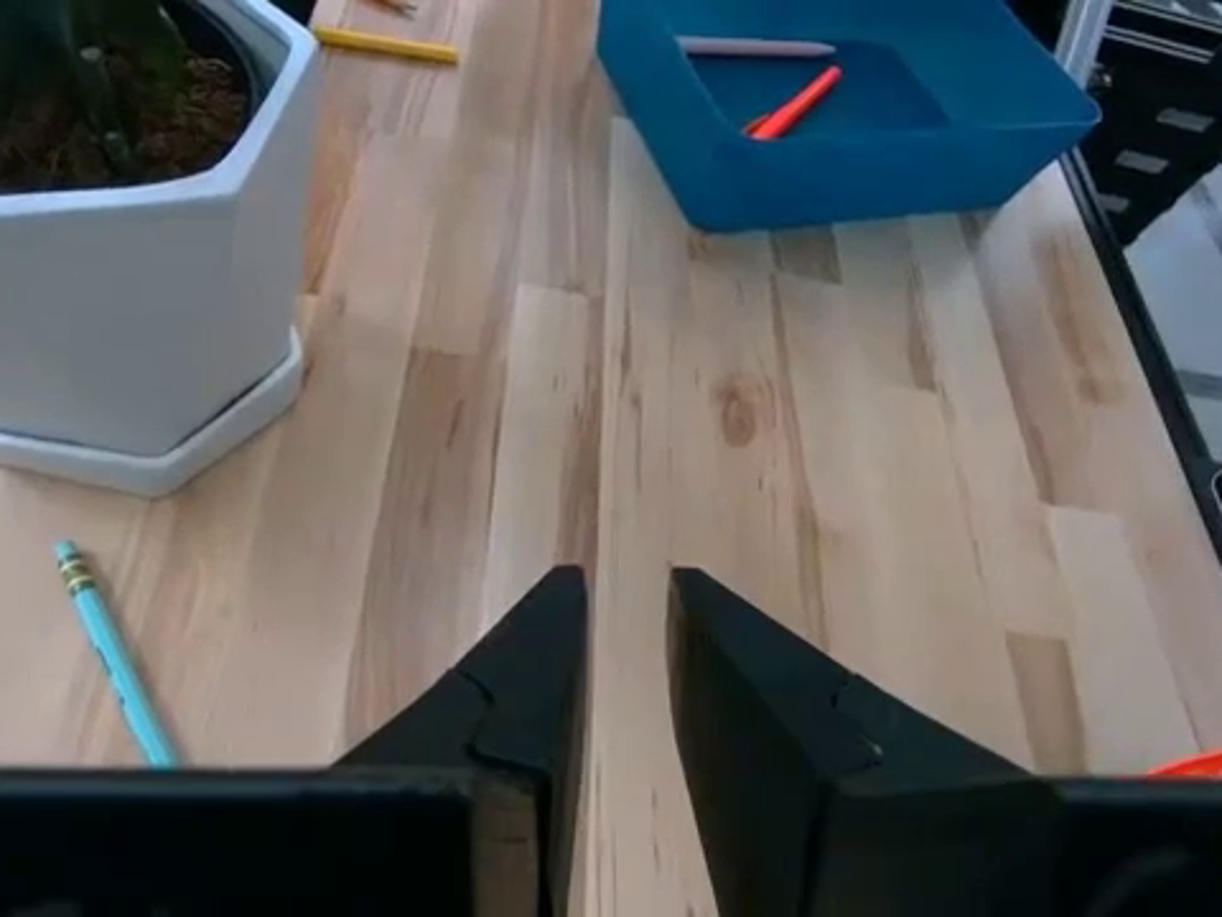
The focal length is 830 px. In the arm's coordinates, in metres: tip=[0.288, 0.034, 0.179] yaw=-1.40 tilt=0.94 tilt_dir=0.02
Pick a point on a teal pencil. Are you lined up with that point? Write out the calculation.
Teal pencil: at (120, 681)
Spot straight below the gripper: (479, 843)
Offset right in the image ≈ -0.120 m
Offset up in the image ≈ 0.043 m
Image right, in the arm's axes = (cos(yaw), sin(yaw)) = (cos(-1.40), sin(-1.40)) = (0.170, -0.985)
Image up, in the arm's axes = (-sin(yaw), cos(yaw)) = (0.985, 0.170)
Move = offset right × image right + offset up × image up = -0.120 × (0.170, -0.985) + 0.043 × (0.985, 0.170) = (0.022, 0.126) m
Target = tip + move = (0.288, 0.034) + (0.022, 0.126) = (0.310, 0.160) m
Distance to move = √(0.022² + 0.126²) = 0.128 m
Lined up (within 0.02 m)? 0.128 ≥ 0.02, so no
